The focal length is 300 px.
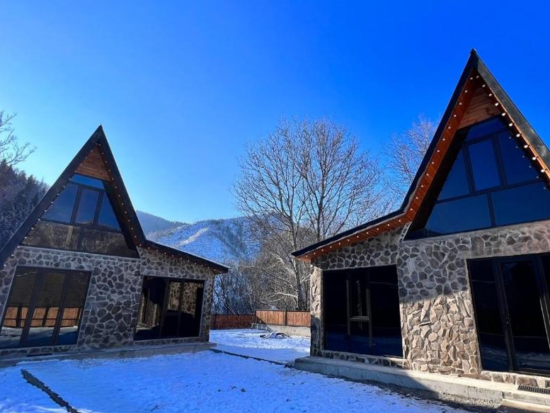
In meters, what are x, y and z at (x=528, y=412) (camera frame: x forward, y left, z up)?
(4.13, -4.00, -3.26)

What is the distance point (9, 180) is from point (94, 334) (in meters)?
18.4

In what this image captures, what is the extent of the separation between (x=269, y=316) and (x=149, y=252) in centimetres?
1214

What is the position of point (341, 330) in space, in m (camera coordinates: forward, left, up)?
(7.83, -1.85, -3.42)

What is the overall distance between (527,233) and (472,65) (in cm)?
367

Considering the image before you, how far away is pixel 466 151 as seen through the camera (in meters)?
6.72

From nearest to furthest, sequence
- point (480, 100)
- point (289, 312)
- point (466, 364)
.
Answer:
point (466, 364), point (480, 100), point (289, 312)

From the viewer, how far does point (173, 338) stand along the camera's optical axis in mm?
11071

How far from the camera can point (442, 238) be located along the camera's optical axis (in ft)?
21.0

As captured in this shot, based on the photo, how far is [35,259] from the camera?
9.16 m

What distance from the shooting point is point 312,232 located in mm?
21732

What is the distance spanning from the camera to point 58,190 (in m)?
9.82

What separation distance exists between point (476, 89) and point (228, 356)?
10.3 metres

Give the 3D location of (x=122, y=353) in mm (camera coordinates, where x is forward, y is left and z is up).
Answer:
(9425, 4631, -4597)

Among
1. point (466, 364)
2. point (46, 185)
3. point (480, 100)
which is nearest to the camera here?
point (466, 364)

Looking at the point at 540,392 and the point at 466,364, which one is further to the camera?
the point at 466,364

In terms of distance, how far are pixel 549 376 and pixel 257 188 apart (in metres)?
18.9

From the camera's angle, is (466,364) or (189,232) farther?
(189,232)

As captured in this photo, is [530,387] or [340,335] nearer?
[530,387]

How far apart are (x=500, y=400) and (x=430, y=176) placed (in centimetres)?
463

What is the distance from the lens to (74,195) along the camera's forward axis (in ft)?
34.2

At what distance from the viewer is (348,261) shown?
8.01 metres

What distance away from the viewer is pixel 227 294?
30698 mm
